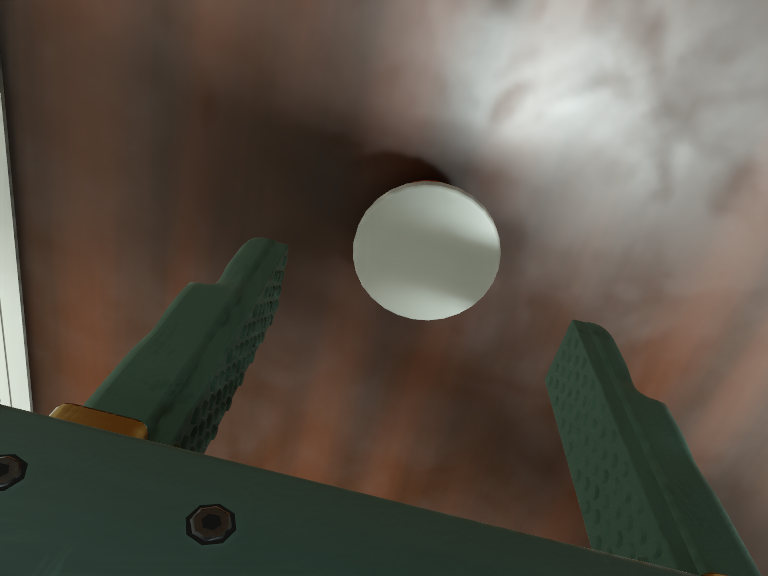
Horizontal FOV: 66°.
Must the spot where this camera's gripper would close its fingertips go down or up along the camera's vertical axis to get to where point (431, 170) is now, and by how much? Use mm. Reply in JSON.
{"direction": "up", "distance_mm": 46}

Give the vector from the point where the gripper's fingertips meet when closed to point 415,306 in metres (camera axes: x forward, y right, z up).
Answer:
(0.036, 0.000, 0.001)

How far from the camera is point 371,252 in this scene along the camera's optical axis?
0.181 metres

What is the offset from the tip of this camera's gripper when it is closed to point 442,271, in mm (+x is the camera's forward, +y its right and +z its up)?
(30, 8, 12)

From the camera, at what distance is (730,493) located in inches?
9.66

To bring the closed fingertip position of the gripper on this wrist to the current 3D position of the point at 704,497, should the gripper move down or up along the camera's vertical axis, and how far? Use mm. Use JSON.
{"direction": "down", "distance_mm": 28}

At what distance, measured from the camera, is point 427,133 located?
0.188 metres

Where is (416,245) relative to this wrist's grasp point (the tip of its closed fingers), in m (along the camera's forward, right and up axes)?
(0.027, 0.000, 0.020)

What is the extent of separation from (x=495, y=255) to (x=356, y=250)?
43mm

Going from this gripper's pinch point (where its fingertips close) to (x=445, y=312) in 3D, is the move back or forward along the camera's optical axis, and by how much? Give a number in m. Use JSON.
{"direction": "forward", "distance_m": 0.036}

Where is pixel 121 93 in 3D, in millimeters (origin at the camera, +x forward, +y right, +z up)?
(190, -85, 63)

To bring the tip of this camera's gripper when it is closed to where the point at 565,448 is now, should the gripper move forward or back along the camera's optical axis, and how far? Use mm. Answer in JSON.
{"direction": "back", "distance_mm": 21}

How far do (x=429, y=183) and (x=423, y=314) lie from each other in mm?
43

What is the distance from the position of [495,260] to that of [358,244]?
4.2 cm

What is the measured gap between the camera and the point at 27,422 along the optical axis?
2.44 inches

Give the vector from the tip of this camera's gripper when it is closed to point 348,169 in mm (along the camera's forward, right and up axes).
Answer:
(43, -22, 46)

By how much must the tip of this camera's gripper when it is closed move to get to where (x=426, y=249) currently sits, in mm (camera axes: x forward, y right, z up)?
(27, 3, 19)

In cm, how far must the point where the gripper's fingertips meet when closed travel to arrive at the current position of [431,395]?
9.0

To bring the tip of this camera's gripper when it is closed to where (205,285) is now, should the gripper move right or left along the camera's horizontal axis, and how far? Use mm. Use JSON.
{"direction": "left", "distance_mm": 46}

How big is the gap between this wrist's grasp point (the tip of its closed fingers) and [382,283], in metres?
0.036
